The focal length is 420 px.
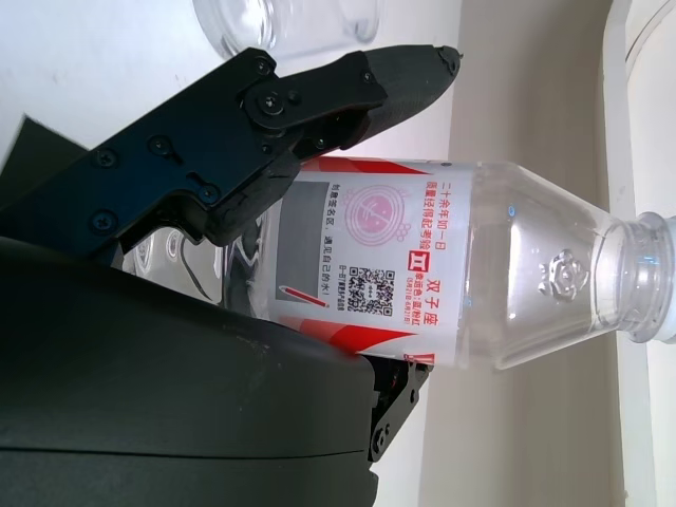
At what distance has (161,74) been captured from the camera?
20.9 centimetres

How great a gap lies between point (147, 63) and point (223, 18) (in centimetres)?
6.3

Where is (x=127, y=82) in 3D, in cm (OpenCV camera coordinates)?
(-10.2, -8.0, 19.2)

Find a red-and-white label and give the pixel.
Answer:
(401,278)

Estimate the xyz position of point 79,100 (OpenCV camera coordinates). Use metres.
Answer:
(-0.112, -0.064, 0.172)

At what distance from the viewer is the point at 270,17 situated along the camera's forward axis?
0.270 meters

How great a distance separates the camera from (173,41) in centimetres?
21.5

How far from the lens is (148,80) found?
202 millimetres

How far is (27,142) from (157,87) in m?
0.071

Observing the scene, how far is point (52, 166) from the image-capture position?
163 millimetres

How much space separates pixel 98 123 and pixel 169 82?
4.8 centimetres

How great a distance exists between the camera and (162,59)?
8.22 inches

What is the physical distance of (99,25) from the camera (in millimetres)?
180

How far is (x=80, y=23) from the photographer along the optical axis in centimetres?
17.3
